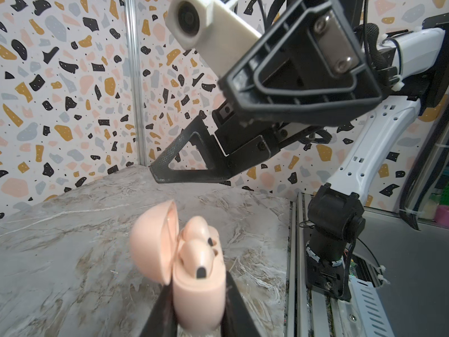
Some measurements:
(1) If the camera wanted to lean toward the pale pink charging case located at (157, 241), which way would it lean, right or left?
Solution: left
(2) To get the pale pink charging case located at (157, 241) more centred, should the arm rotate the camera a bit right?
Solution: no
